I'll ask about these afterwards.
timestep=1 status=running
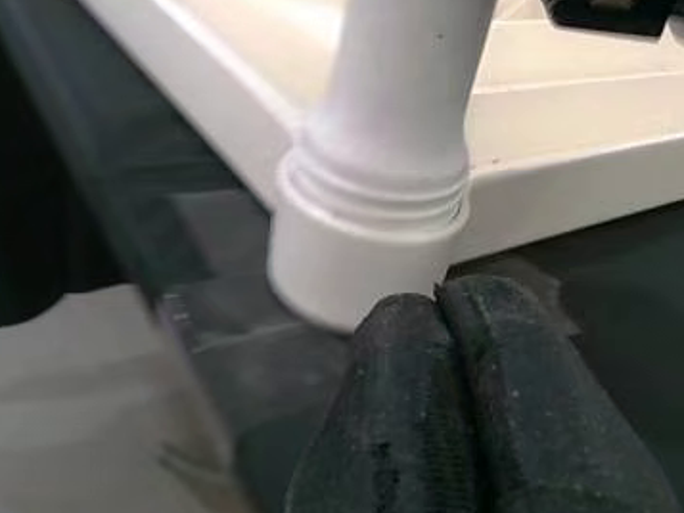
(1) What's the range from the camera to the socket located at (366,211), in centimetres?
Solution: 19.2 cm
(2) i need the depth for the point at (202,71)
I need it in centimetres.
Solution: 27.2 cm
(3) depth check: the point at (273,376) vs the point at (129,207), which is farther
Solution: The point at (129,207)
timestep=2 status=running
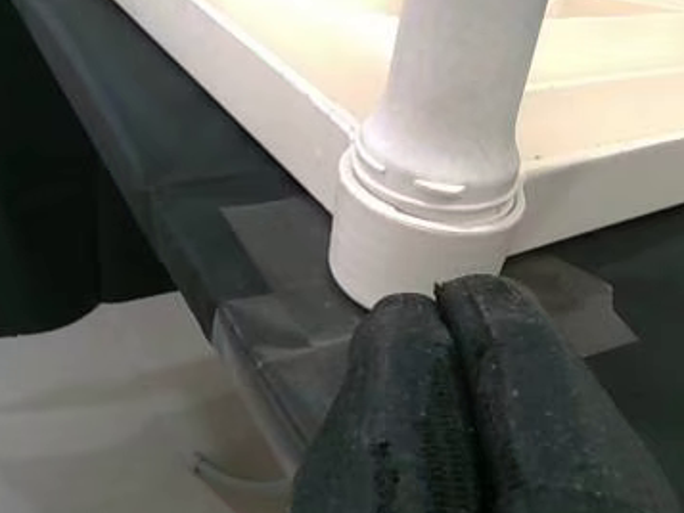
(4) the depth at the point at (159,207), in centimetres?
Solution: 26.0 cm
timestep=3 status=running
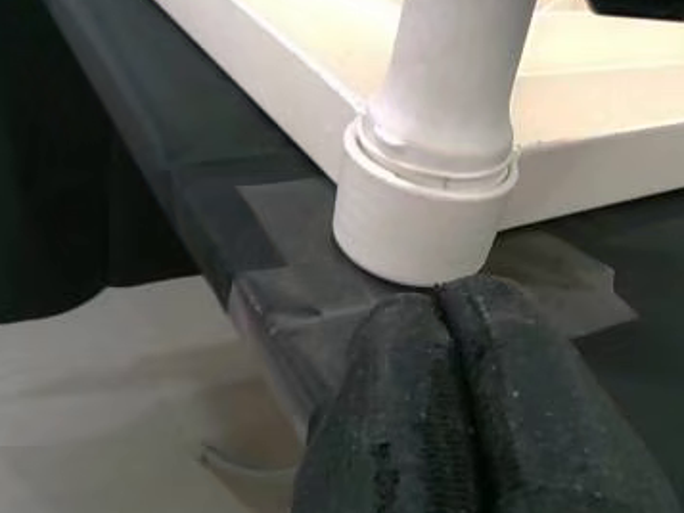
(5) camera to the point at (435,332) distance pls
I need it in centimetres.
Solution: 7.8 cm
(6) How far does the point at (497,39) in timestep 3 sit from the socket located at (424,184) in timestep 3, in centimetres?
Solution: 4.5 cm
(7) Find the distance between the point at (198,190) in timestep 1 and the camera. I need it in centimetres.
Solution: 25.9 cm
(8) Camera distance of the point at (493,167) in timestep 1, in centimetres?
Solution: 22.5 cm
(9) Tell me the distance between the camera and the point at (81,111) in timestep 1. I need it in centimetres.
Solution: 29.3 cm
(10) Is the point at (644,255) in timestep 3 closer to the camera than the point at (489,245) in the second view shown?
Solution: No
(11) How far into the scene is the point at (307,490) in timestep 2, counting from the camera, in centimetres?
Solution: 6.6 cm
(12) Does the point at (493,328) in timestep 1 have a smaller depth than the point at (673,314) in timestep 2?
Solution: Yes
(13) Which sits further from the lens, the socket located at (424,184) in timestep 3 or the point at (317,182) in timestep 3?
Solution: The point at (317,182) in timestep 3
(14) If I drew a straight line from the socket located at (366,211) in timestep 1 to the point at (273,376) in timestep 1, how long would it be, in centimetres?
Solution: 4.8 cm
